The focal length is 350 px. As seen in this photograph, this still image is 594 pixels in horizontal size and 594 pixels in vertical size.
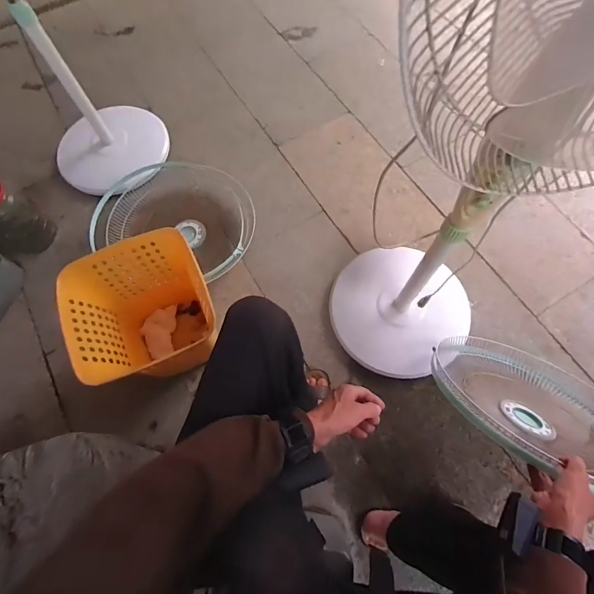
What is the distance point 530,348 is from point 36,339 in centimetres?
138.6

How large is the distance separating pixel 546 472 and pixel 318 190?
3.038 ft

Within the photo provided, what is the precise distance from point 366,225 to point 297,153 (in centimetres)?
38.1

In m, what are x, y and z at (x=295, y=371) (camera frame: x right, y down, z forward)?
(-0.002, 0.121, 0.568)

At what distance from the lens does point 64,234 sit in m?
1.162

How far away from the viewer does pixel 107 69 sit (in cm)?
139.1

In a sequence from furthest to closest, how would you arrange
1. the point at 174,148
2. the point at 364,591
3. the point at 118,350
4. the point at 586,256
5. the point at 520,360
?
the point at 174,148 → the point at 586,256 → the point at 520,360 → the point at 118,350 → the point at 364,591

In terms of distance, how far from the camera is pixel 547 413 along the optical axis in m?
0.908

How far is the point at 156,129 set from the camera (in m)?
1.212

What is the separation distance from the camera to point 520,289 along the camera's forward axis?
1016mm

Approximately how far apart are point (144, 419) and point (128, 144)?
2.991 feet

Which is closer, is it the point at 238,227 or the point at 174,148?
the point at 238,227

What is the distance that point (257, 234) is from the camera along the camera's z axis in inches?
42.68

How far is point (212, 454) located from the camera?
408 mm

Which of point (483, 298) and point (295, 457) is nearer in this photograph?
point (295, 457)

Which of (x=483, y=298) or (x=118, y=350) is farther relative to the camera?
(x=483, y=298)

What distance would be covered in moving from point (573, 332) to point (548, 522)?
2.378ft

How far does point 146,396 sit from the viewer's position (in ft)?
2.915

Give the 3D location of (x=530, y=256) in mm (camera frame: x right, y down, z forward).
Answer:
(678, -116, 1021)

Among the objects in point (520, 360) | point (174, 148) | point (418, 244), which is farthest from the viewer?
point (174, 148)

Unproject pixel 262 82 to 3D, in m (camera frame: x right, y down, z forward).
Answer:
(-0.137, -0.860, 1.413)

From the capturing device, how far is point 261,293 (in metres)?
1.045

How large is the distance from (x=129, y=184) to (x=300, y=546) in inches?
42.80
